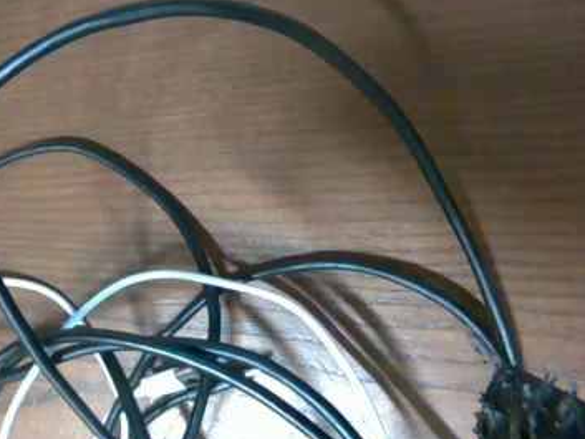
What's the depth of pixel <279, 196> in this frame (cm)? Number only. 20.2
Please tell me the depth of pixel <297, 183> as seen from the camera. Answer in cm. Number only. 20.1
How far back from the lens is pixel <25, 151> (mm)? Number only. 217
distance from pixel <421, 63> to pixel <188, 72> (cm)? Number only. 8.6
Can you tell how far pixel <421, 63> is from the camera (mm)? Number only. 196
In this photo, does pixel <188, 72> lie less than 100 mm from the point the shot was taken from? No
